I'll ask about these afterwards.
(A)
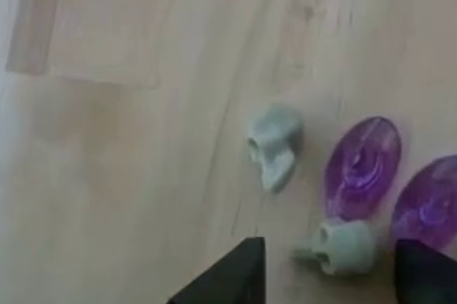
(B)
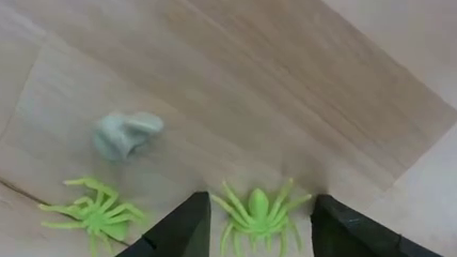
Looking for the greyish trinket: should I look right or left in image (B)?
left
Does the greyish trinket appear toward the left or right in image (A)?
right
